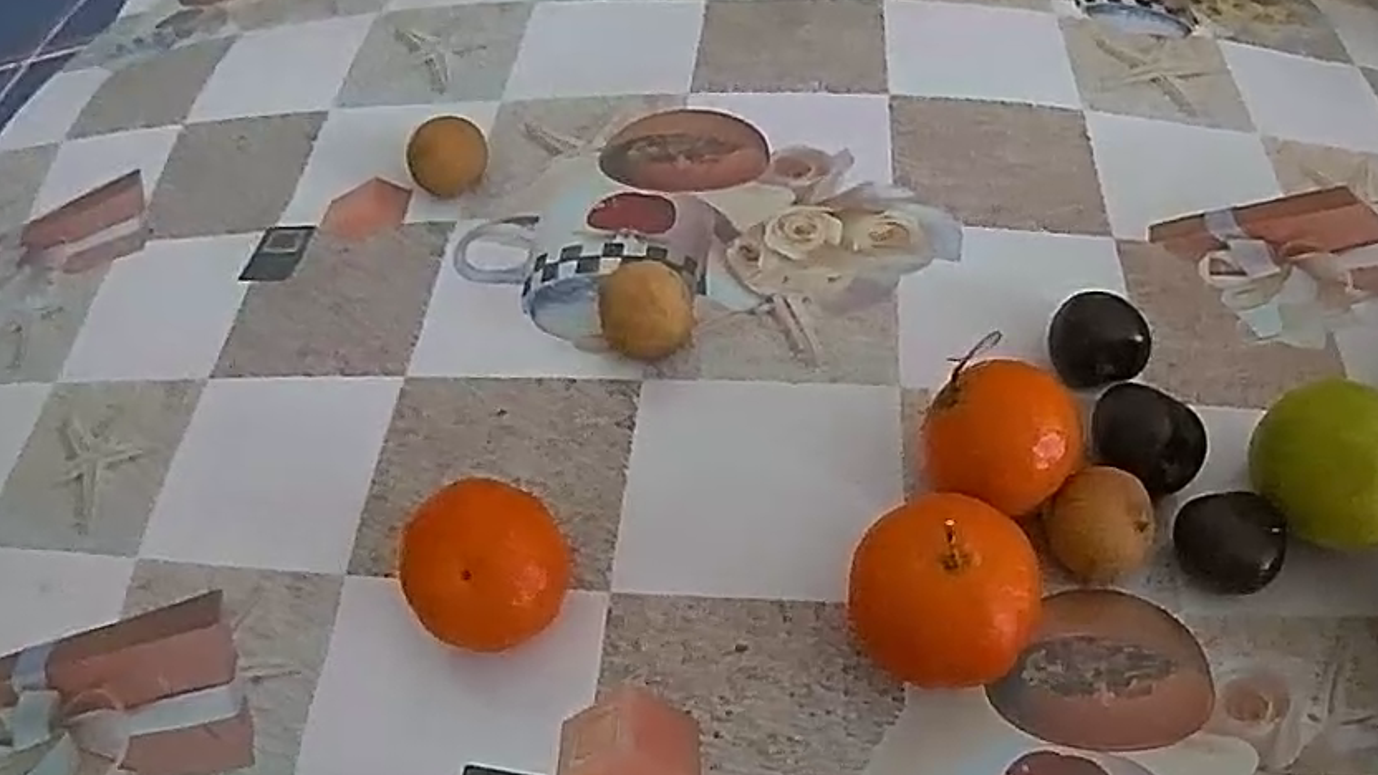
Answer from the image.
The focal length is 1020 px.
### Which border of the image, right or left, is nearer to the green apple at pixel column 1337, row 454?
right

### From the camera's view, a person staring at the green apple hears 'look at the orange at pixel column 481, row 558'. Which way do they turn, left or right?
left

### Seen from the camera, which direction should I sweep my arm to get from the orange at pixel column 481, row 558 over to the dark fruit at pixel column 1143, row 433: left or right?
right

